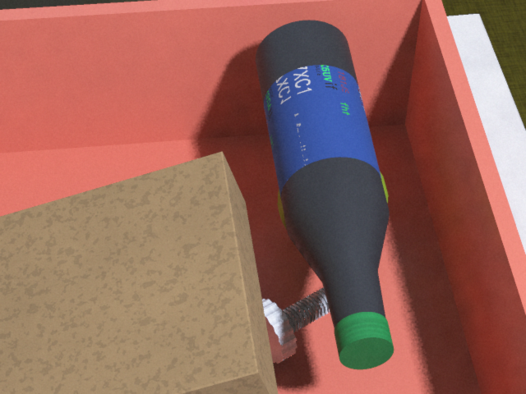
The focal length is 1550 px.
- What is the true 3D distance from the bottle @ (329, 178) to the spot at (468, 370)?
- about 160 millimetres
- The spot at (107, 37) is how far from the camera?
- about 991 millimetres
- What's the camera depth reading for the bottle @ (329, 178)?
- about 873 millimetres
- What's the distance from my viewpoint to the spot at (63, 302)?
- about 824 millimetres
